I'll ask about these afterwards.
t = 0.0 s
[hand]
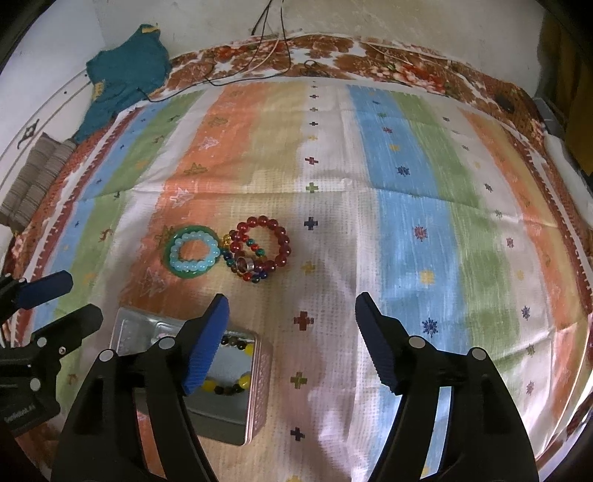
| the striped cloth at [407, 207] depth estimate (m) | 0.273 |
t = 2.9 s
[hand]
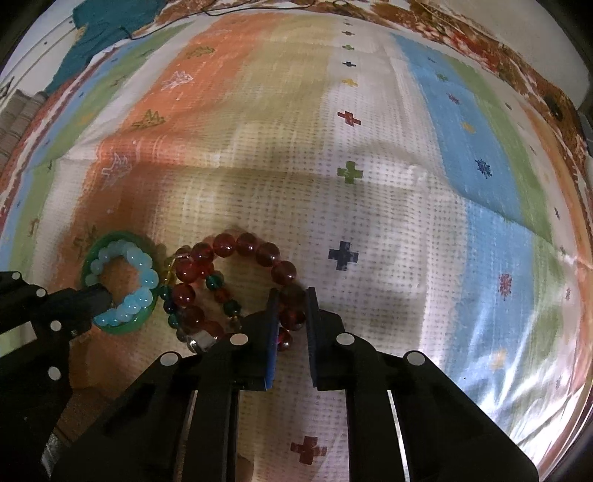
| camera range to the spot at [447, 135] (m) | 0.164 |
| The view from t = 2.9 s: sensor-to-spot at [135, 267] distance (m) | 0.120 |
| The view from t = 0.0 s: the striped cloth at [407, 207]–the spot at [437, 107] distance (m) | 0.421 |
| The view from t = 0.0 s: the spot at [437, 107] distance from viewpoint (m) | 0.440 |
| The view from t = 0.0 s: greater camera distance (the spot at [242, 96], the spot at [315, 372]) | spot at [242, 96] |
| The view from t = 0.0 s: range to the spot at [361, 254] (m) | 0.247 |
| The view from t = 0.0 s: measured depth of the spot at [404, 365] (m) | 0.068 |
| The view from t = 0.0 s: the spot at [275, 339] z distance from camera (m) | 0.210 |
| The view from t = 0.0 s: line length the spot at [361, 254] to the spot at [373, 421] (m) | 0.178 |
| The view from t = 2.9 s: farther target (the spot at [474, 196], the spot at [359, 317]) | spot at [474, 196] |
